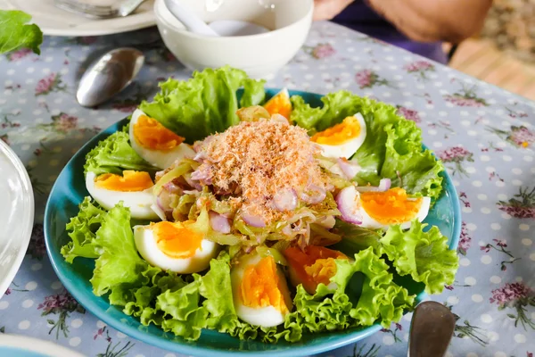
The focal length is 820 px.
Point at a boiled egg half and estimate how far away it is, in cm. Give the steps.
Position in the image: (381, 208)
Opposite edges: (338, 205), (428, 210)
Size in pixels = sqrt((428 - 338)**2 + (210 - 205)**2) = 90 px
Actual size ~ 5.3 cm
Distance from the camera = focal length * actual size / size in pixels = 820 * 5.3 / 90 = 48.3 cm
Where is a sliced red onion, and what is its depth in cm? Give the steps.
Position in the image: (349, 205)
Opposite edges: (345, 187), (353, 223)
Size in pixels = sqrt((353 - 345)**2 + (223 - 187)**2) = 37 px
Actual size ~ 2.1 cm
Distance from the camera = focal length * actual size / size in pixels = 820 * 2.1 / 37 = 46.5 cm
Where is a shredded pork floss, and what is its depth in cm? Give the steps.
Position in the image: (261, 164)
Opposite edges: (202, 163), (318, 165)
Size in pixels = sqrt((318 - 202)**2 + (165 - 163)**2) = 116 px
Actual size ~ 6.7 cm
Distance from the camera = focal length * actual size / size in pixels = 820 * 6.7 / 116 = 47.4 cm
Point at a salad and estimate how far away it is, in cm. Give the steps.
Position in the image: (259, 211)
Opposite edges: (80, 206), (447, 238)
Size in pixels = sqrt((447 - 80)**2 + (238 - 206)**2) = 368 px
Actual size ~ 21.0 cm
Distance from the camera = focal length * actual size / size in pixels = 820 * 21.0 / 368 = 46.8 cm
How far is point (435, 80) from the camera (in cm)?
65.1
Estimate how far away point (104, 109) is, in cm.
62.1
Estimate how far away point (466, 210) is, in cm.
52.7
